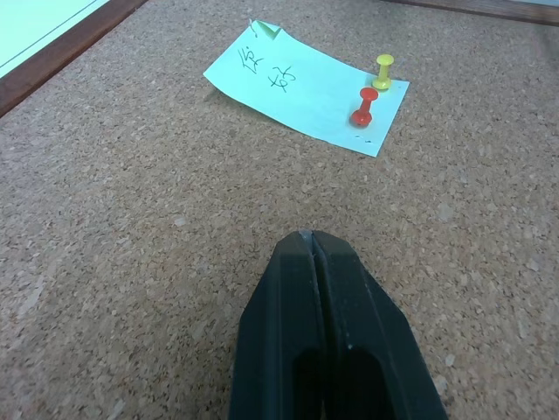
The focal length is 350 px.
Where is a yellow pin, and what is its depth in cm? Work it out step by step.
Location: (383, 71)
Edges: (380, 90), (384, 55)
Size in pixels = √((384 - 380)² + (90 - 55)²) = 35 px
True size ≈ 1.4 cm
Distance = focal length × true size / size in pixels = 350 × 1.4 / 35 = 14.0 cm
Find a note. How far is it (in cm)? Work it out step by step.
Location: (300, 88)
Edges: (224, 52), (391, 123)
Size in pixels = √((391 - 224)² + (123 - 52)²) = 181 px
True size ≈ 7.8 cm
Distance = focal length × true size / size in pixels = 350 × 7.8 / 181 = 15.1 cm
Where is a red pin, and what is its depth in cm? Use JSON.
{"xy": [363, 104], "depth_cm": 13.0}
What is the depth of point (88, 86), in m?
0.153
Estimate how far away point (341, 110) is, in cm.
14.3
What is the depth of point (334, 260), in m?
0.080
